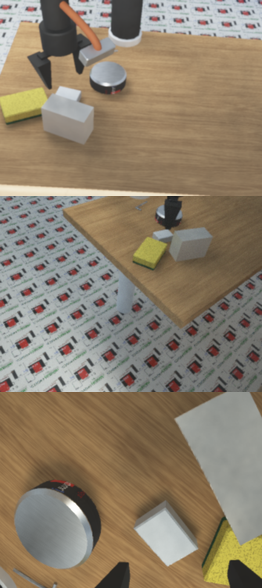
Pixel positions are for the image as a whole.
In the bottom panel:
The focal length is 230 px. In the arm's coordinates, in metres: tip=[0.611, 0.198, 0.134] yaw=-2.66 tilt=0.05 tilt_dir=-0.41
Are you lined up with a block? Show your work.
Block: at (166, 533)
Spot straight below the gripper: (178, 535)
Offset right in the picture ~ -0.010 m
Offset up in the picture ~ 0.002 m
Picture right, in the arm's axes = (cos(yaw), sin(yaw)) = (cos(-2.66), sin(-2.66)) = (-0.886, -0.463)
Picture up, in the arm's axes = (-sin(yaw), cos(yaw)) = (0.463, -0.886)
Move = offset right * picture right + offset up * picture up = -0.010 * (-0.886, -0.463) + 0.002 * (0.463, -0.886) = (0.010, 0.003) m
Target = tip + move = (0.611, 0.198) + (0.010, 0.003) = (0.621, 0.201) m
Length of the move = sqrt(0.010**2 + 0.003**2) = 0.010 m
Lined up (within 0.02 m)? 0.010 < 0.02, so yes
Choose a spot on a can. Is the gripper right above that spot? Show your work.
Can: at (58, 524)
Spot straight below the gripper: (178, 535)
Offset right in the picture ~ -0.102 m
Offset up in the picture ~ 0.014 m
Picture right, in the arm's axes = (cos(yaw), sin(yaw)) = (cos(-2.66), sin(-2.66)) = (-0.886, -0.463)
Picture up, in the arm's axes = (-sin(yaw), cos(yaw)) = (0.463, -0.886)
Move = offset right * picture right + offset up * picture up = -0.102 * (-0.886, -0.463) + 0.014 * (0.463, -0.886) = (0.097, 0.035) m
Target = tip + move = (0.611, 0.198) + (0.097, 0.035) = (0.708, 0.233) m
Length of the move = sqrt(0.097**2 + 0.035**2) = 0.103 m
Lined up (within 0.02 m)? 0.103 >= 0.02, so no
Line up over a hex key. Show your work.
Hex key: at (37, 583)
Spot straight below the gripper: (178, 535)
Offset right in the picture ~ -0.178 m
Offset up in the picture ~ -0.094 m
Picture right, in the arm's axes = (cos(yaw), sin(yaw)) = (cos(-2.66), sin(-2.66)) = (-0.886, -0.463)
Picture up, in the arm's axes = (-sin(yaw), cos(yaw)) = (0.463, -0.886)
Move = offset right * picture right + offset up * picture up = -0.178 * (-0.886, -0.463) + (-0.094) * (0.463, -0.886) = (0.114, 0.166) m
Target = tip + move = (0.611, 0.198) + (0.114, 0.166) = (0.725, 0.364) m
Length of the move = sqrt(0.114**2 + 0.166**2) = 0.201 m
Lined up before moving (within 0.02 m)? 0.201 >= 0.02, so no
